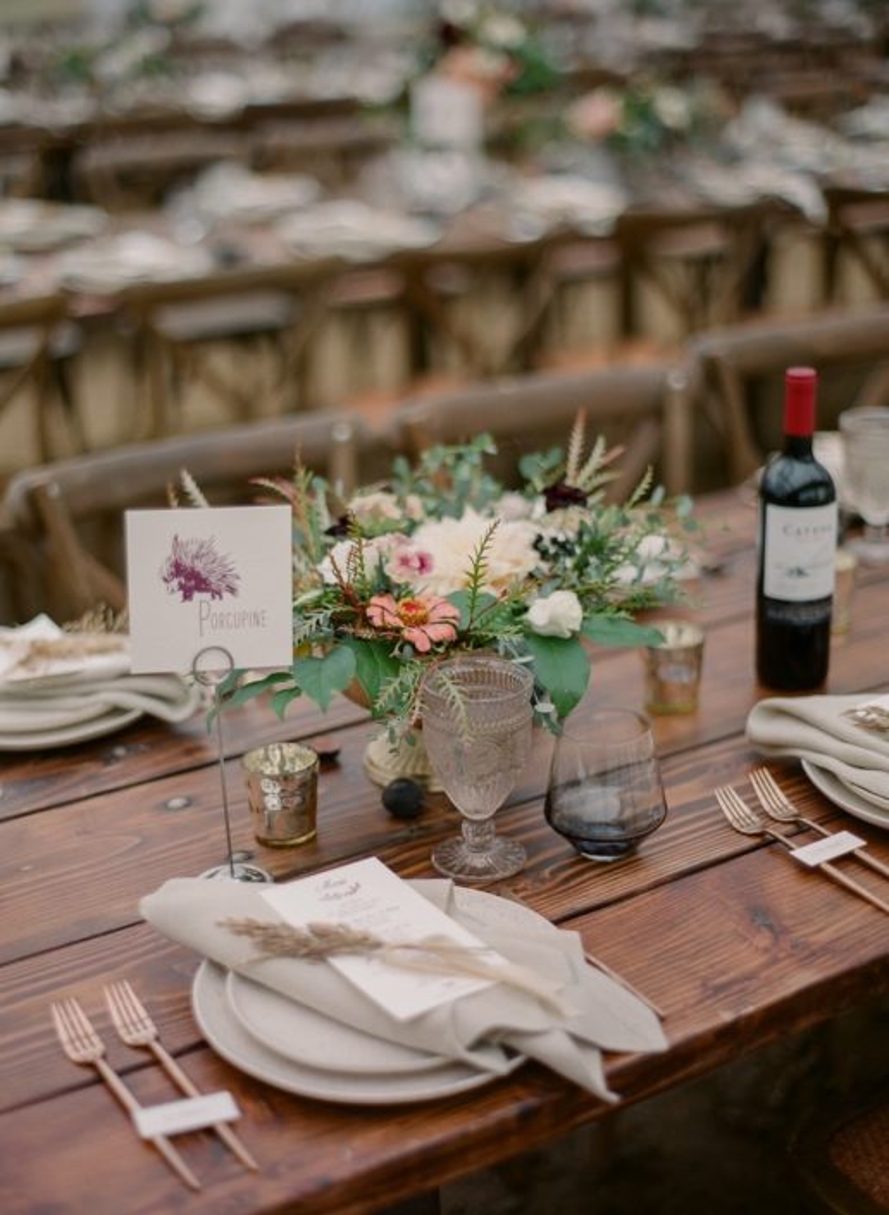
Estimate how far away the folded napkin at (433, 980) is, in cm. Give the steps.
Opposite edges: (204, 1036), (666, 1036)
True span ~ 32.4 cm
Apparent span = 666 - 204 = 462 px
Focal length ~ 1550 px
Depth = focal length * true span / apparent span = 1550 * 32.4 / 462 = 108.7 cm
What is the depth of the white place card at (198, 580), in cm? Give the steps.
Opposite edges: (185, 507), (185, 675)
True span ~ 14.1 cm
Apparent span = 675 - 507 = 168 px
Depth = focal length * true span / apparent span = 1550 * 14.1 / 168 = 130.1 cm
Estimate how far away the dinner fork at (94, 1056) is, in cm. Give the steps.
Opposite edges: (61, 1000), (189, 1188)
True span ~ 16.2 cm
Apparent span = sqrt((189 - 61)**2 + (1188 - 1000)**2) = 227 px
Depth = focal length * true span / apparent span = 1550 * 16.2 / 227 = 110.6 cm
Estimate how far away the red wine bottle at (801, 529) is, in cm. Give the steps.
Opposite edges: (803, 366), (793, 694)
True span ~ 32.8 cm
Apparent span = sqrt((803 - 793)**2 + (694 - 366)**2) = 328 px
Depth = focal length * true span / apparent span = 1550 * 32.8 / 328 = 155.0 cm
